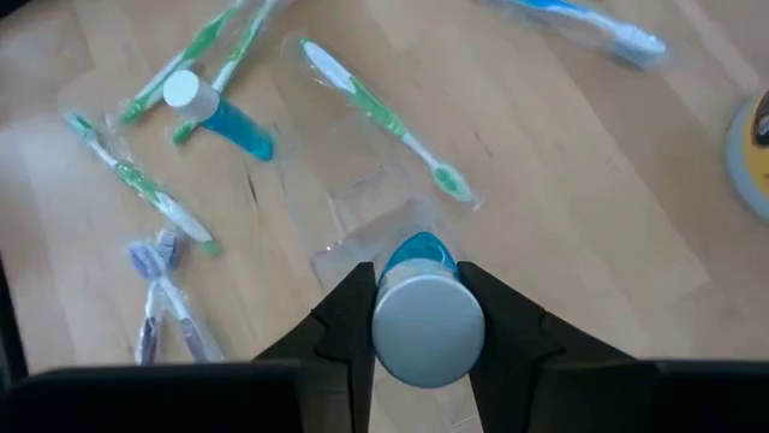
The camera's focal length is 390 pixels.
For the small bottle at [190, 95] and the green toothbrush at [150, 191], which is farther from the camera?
The green toothbrush
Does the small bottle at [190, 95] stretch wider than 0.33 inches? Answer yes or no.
Yes
